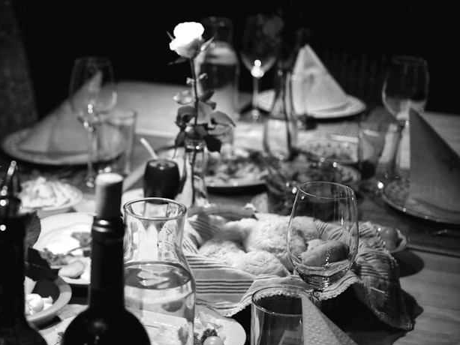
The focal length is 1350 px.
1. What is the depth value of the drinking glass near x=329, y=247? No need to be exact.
About 1.3 m
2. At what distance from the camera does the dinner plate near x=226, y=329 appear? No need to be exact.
About 1.4 m
